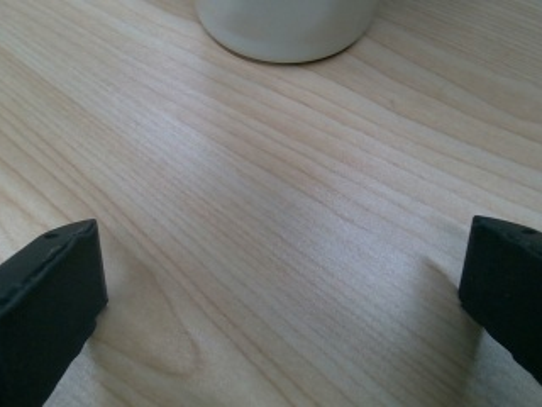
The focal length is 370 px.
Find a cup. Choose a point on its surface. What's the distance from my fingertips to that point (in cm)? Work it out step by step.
Where the fingertips would meet: pixel (279, 224), depth ≈ 11.2 cm
Cup: pixel (283, 31), depth ≈ 12.3 cm
Forward = object depth - fingertip depth = 12.3 - 11.2 = 1.1 cm
Right of the fingertips ≈ 0.2 cm
Down from the fingertips ≈ -6.4 cm
Total distance = √(forward² + right² + down²) = √(1.1² + 0.2² + (-6.4)²) = 6.5 cm
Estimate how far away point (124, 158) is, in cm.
11.7
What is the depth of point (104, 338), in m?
0.092
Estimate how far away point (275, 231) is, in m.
0.106
